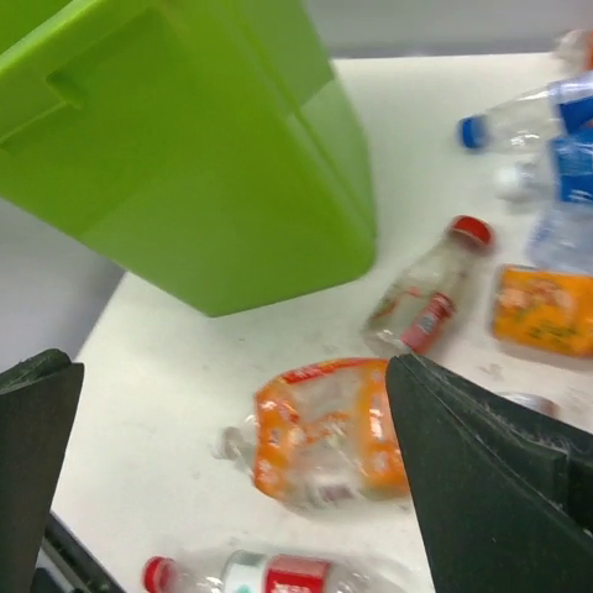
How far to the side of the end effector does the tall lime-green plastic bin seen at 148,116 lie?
5.8 centimetres to the left.
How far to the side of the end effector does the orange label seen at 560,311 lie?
23.9 centimetres to the right.
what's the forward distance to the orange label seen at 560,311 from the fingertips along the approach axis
Looks like 16.2 centimetres.
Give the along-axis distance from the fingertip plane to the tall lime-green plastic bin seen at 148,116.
Still 23.7 centimetres.
